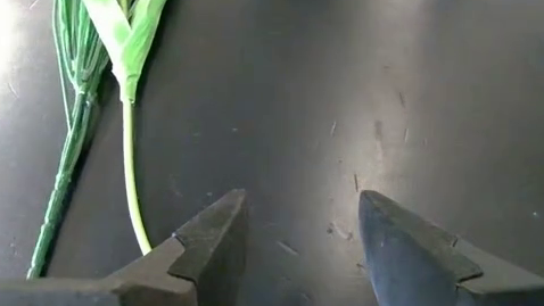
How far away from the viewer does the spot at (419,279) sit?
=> 7.1 cm.
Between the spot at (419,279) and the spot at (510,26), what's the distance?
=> 21.8 cm.
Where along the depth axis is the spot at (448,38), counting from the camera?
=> 22.2 cm.
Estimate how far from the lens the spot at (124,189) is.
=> 19.7 cm.
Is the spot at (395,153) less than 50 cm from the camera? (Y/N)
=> Y.
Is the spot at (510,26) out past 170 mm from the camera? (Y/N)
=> Y.
